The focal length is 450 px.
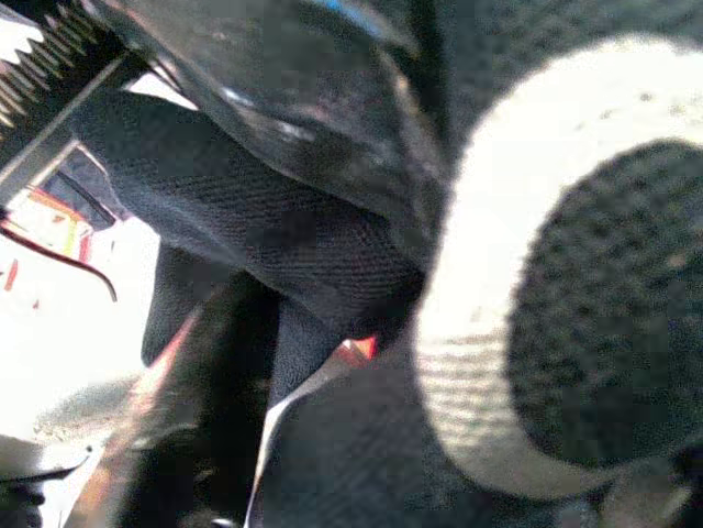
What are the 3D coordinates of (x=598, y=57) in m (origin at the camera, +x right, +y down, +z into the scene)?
(0.025, -0.020, 0.044)

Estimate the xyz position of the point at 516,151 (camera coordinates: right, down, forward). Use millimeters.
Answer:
(19, -12, 50)

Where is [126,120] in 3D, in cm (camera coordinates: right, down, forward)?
(-4.0, -2.4, 7.9)

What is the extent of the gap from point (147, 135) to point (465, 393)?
0.067m

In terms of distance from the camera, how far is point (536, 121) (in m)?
0.048

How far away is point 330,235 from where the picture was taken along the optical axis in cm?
7.5

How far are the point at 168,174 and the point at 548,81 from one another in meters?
0.059

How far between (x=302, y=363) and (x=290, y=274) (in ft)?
0.099

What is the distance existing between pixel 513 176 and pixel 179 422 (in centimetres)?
5.2

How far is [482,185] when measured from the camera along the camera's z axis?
53 mm

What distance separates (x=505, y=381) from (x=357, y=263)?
0.100 ft

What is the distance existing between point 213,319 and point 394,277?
31 millimetres

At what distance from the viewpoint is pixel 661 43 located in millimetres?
41

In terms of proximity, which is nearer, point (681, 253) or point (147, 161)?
point (681, 253)

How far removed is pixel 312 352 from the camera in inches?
3.80

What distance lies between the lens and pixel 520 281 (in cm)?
5.4

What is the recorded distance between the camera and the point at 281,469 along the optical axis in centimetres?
6.2

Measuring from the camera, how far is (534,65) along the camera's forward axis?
0.047 metres

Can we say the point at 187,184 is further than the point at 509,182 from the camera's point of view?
Yes

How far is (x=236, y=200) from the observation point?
0.073 meters

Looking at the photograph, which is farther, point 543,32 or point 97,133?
point 97,133
